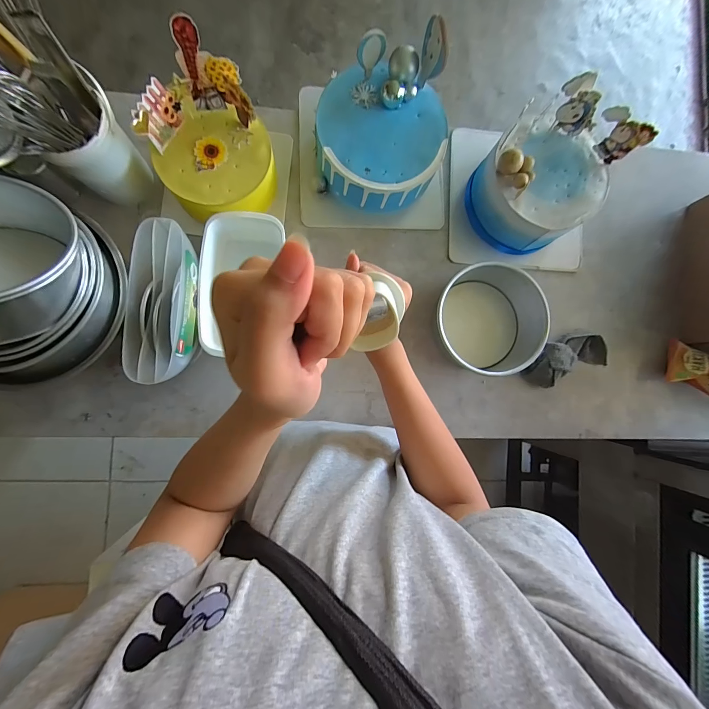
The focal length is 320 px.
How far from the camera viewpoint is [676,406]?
646 millimetres

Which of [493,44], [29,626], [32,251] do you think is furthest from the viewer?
[493,44]

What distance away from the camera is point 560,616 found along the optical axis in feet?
0.614

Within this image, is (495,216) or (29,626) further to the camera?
(495,216)

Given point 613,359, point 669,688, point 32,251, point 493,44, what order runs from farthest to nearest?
point 493,44, point 613,359, point 32,251, point 669,688

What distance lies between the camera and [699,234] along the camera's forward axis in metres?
0.613

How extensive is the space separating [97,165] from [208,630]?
58.9 cm

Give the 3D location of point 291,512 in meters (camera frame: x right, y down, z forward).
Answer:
(-0.053, 0.133, 0.273)

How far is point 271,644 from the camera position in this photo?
0.162 meters

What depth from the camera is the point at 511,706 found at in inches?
5.74

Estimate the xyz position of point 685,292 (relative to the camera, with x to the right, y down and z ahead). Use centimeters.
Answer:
(64.6, -12.2, 63.1)

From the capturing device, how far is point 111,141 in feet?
1.487

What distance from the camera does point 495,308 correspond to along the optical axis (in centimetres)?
59.2

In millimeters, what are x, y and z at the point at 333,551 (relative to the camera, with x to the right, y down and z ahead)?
(-15, 136, 223)

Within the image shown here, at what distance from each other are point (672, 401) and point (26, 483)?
1822mm

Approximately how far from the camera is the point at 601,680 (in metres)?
0.161

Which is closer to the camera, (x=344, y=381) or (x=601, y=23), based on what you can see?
(x=344, y=381)

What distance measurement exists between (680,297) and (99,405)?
42.98 inches

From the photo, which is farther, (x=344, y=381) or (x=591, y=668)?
(x=344, y=381)

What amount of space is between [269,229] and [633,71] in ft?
6.343

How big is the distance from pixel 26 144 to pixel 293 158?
366mm

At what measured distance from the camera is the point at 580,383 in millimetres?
619

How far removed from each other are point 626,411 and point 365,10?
172.3cm
